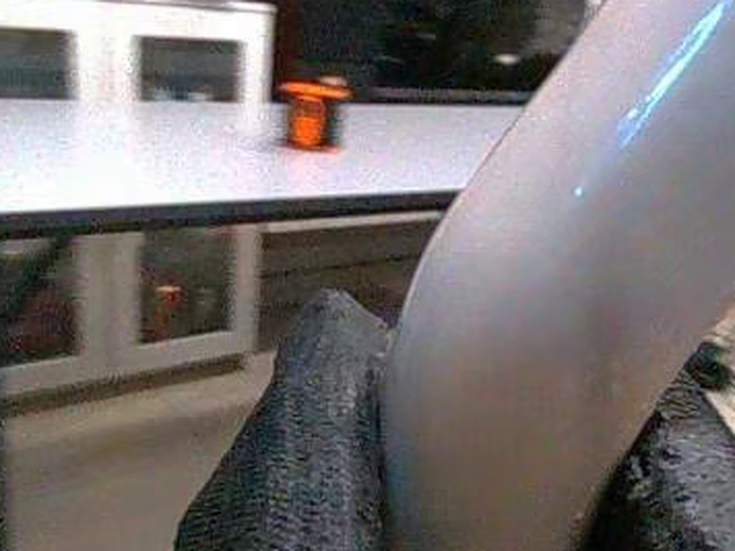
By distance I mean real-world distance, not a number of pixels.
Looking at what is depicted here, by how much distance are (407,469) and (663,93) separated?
0.115 ft

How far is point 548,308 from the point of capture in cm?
6.1

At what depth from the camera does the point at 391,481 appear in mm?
71

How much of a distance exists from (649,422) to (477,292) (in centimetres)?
1.9

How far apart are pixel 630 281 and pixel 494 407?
0.01 m

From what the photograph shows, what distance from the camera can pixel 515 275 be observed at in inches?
2.43

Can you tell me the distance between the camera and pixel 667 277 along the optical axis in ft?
0.20

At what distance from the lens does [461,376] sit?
64mm

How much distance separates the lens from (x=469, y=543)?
6.7 centimetres

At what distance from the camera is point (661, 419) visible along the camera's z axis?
0.07 m

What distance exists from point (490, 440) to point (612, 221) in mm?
19

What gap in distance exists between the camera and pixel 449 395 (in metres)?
0.07

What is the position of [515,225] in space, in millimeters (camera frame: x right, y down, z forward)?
(11, -4, 62)

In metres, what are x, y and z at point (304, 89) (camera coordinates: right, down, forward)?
(-0.081, -0.239, 1.084)

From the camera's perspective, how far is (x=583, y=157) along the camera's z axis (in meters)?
0.06

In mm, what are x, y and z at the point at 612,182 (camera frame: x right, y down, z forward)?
(17, -7, 59)
